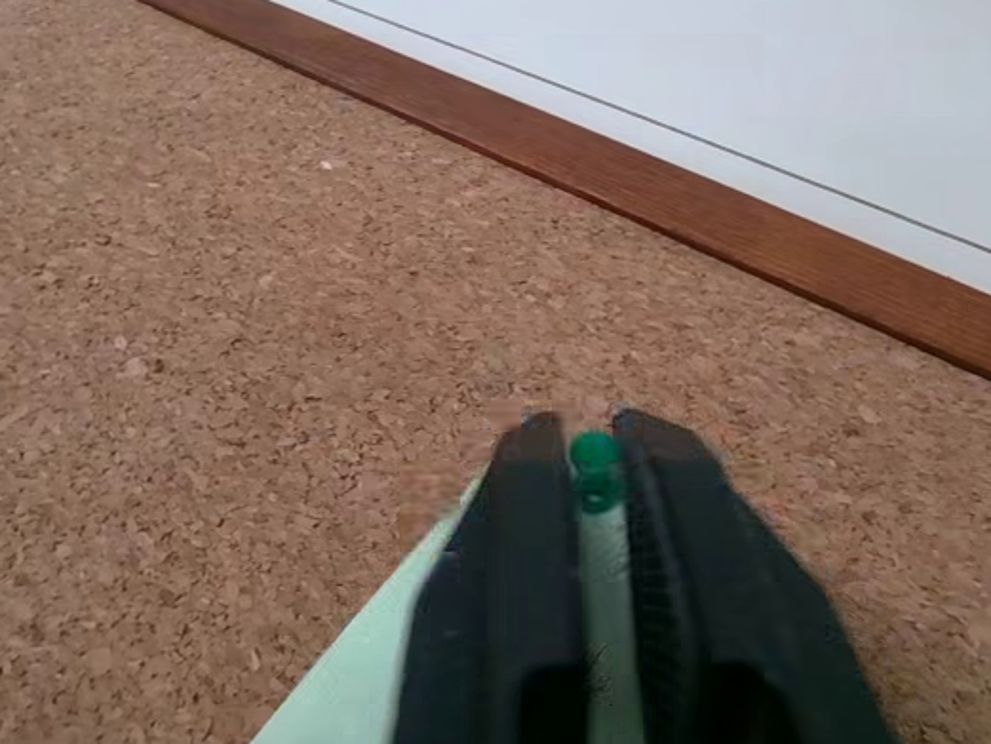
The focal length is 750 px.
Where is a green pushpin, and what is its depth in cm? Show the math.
Location: (596, 465)
Edges: (590, 430), (604, 510)
Span in the image = sqrt((604 - 590)^2 + (510 - 430)^2) = 81 px
True span ≈ 1.1 cm
Depth = focal length * true span / span in the image = 750 * 1.1 / 81 = 10.2 cm
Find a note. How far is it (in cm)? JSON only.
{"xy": [339, 722], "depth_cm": 9.1}
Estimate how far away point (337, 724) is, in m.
0.090
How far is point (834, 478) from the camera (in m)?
0.113
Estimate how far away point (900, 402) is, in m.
0.122
